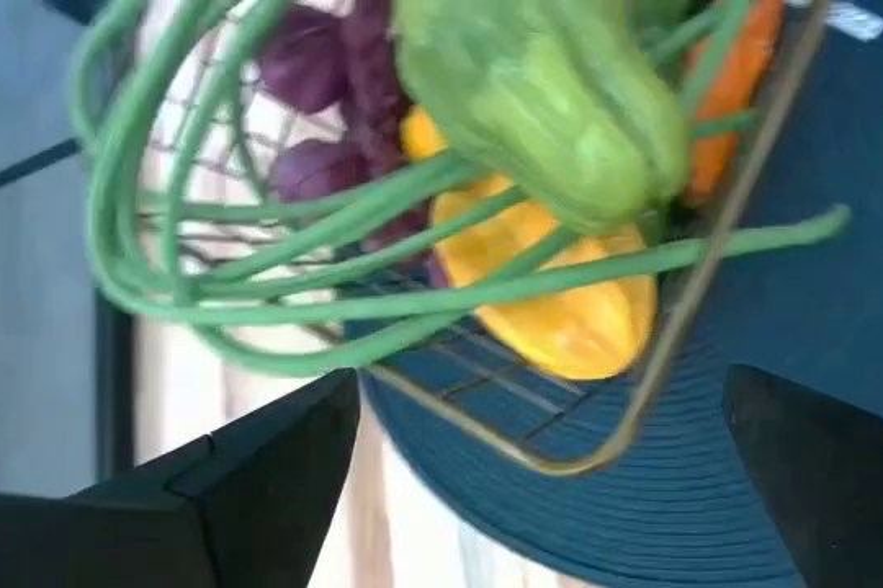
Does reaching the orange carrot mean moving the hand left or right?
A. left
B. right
B. right

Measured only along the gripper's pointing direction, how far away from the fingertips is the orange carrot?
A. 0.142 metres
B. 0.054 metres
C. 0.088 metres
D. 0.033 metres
A. 0.142 metres

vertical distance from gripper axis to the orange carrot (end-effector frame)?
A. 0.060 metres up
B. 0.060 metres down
A. 0.060 metres up

